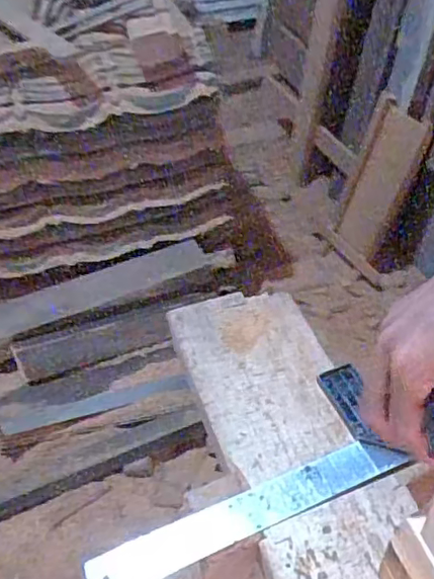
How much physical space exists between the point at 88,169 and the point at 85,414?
1.892 ft

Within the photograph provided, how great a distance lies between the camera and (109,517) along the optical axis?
1.327m

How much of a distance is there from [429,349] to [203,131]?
1.224 metres

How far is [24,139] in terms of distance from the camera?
1427mm

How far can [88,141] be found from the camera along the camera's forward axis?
1.435 m

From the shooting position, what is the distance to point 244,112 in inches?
60.26

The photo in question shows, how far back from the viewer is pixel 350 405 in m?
0.553

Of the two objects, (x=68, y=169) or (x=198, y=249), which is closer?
(x=68, y=169)

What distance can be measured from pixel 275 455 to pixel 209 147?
108.2 centimetres

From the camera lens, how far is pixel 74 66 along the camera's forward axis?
139.7 cm

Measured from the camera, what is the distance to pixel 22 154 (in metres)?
1.448

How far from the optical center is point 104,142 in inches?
56.57

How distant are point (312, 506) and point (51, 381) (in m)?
1.055

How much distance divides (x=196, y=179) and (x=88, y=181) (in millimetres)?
259

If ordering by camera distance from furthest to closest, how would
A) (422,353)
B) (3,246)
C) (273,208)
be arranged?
(273,208)
(3,246)
(422,353)

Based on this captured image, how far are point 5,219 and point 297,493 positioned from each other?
3.999 ft

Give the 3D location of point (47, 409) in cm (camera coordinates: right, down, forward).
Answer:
(-39.7, 29.1, 142.6)

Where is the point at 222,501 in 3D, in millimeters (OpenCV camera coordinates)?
(4, 190, 505)

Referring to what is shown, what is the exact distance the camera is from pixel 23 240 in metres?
1.565

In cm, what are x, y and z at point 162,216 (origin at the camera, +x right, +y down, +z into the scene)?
(-13.3, -17.9, 161.2)

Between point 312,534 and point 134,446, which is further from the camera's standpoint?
point 134,446

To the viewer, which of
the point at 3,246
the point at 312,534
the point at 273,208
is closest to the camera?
the point at 312,534

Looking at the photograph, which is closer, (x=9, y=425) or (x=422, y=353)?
(x=422, y=353)
